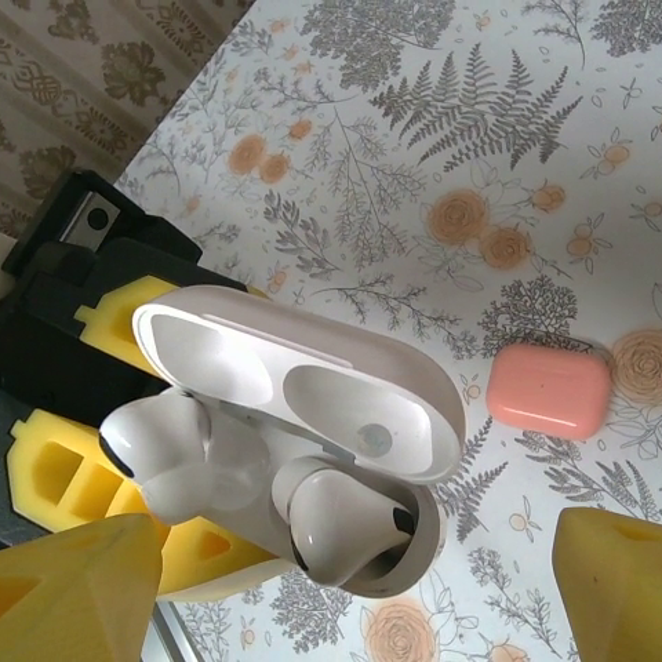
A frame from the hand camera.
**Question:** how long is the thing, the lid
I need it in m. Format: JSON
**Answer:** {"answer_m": 0.06}

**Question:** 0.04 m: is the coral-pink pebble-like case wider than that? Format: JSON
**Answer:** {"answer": true}

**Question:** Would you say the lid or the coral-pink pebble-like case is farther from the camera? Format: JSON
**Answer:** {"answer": "coral-pink pebble-like case"}

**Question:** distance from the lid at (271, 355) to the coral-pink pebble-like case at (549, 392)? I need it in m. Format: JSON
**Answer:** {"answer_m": 0.22}

